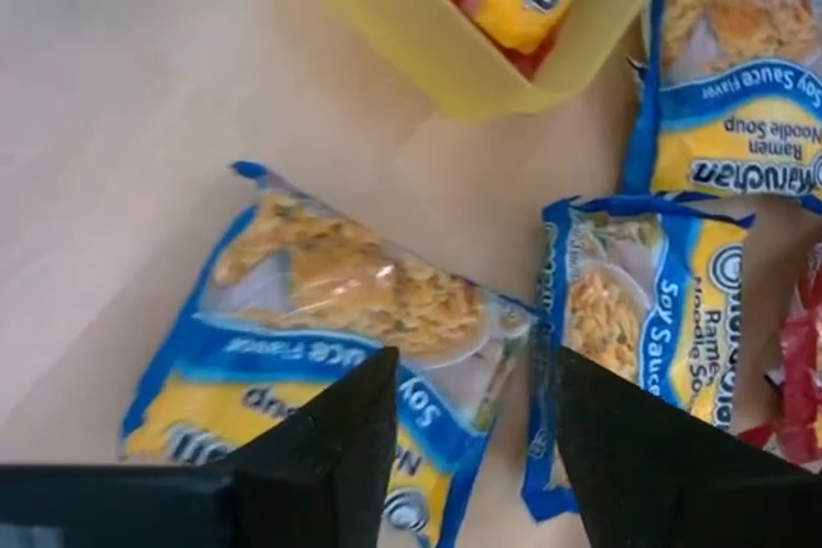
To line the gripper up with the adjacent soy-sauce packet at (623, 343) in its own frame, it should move 8 cm right and 5 cm down.
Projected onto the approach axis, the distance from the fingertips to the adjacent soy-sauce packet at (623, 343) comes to 10 cm.
